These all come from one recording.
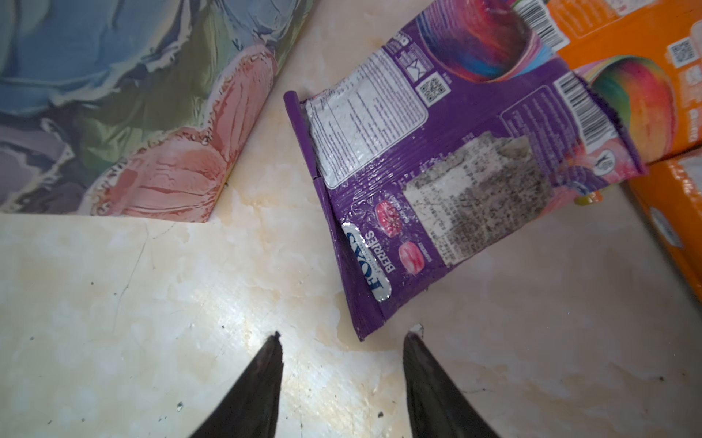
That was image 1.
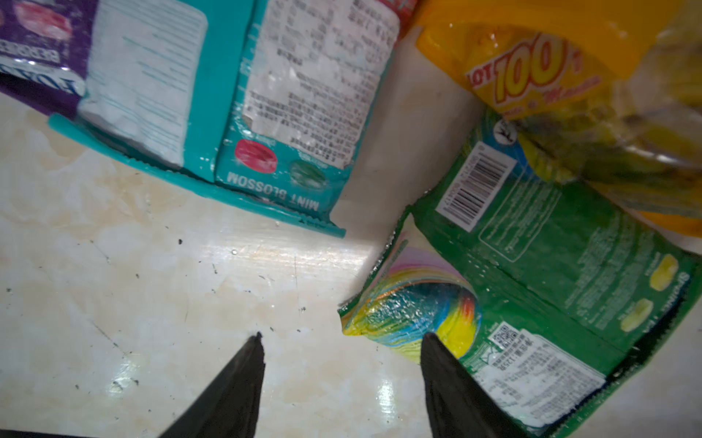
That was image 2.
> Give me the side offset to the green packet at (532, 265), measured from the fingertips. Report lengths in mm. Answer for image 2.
Approximately 90 mm to the right.
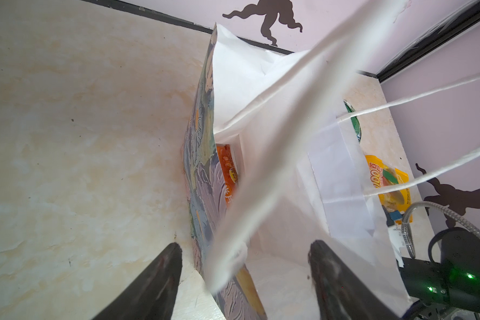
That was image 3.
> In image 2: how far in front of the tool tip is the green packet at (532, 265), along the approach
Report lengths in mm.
Roughly 28 mm ahead of the tips.
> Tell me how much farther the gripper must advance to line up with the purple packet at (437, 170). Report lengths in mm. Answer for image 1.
Looks like 51 mm.
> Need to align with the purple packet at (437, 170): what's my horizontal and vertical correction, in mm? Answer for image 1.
48 mm to the right and 49 mm up should do it.
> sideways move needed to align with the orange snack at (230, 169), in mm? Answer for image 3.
Best guess: 25 mm to the left.
